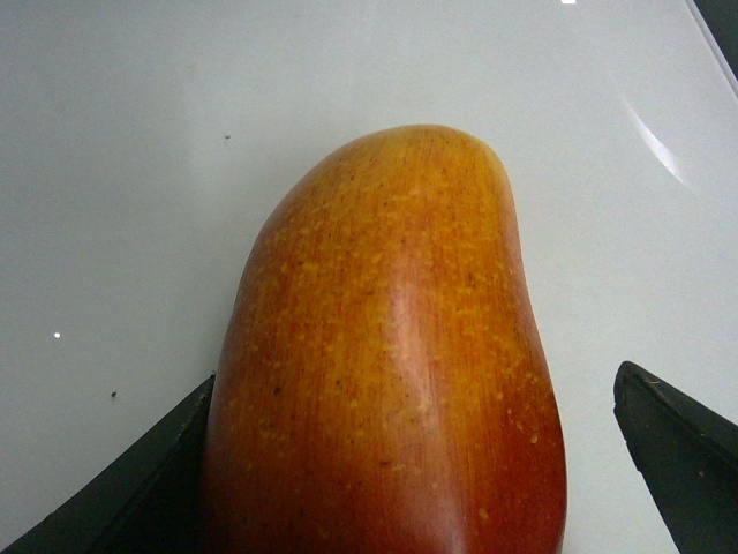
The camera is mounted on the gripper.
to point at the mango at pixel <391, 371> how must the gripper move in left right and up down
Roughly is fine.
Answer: Left by 1cm / up by 3cm.
